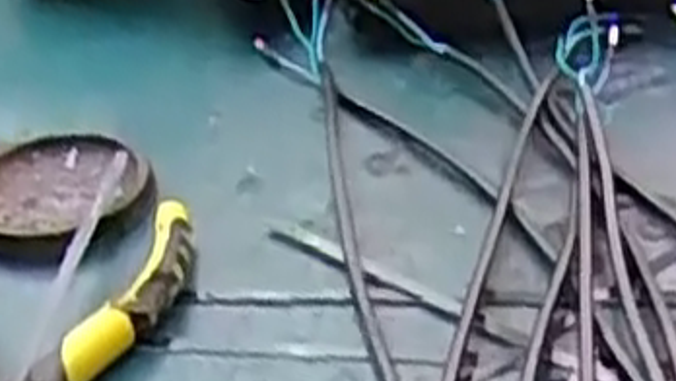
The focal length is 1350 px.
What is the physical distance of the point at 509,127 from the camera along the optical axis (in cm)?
49.6

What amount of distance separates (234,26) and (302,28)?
0.099 feet

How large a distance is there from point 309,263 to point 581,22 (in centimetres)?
14.8

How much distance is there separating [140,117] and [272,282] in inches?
5.01

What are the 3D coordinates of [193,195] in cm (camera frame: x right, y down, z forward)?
(-5.1, 0.2, 48.2)

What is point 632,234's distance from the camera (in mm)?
439

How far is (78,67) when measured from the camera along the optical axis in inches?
22.17

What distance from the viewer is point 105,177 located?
0.475 metres

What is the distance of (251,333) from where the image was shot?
1.379ft

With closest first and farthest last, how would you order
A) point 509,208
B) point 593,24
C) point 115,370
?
point 115,370 → point 509,208 → point 593,24

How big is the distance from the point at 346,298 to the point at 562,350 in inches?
2.83

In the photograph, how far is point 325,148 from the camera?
0.493m

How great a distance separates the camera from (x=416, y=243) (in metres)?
0.447

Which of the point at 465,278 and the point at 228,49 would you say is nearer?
the point at 465,278

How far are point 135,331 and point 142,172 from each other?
8.3 cm

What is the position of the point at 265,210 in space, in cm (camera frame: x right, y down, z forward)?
(-2.5, 0.7, 47.2)

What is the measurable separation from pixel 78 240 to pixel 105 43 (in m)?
0.149

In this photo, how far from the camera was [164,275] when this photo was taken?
1.400ft

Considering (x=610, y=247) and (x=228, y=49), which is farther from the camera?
(x=228, y=49)

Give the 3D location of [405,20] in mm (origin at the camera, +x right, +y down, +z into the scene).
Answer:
(26, -67, 530)

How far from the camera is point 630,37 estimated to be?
0.528 metres

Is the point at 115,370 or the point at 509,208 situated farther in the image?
the point at 509,208

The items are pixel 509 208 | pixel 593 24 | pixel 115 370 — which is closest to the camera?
pixel 115 370
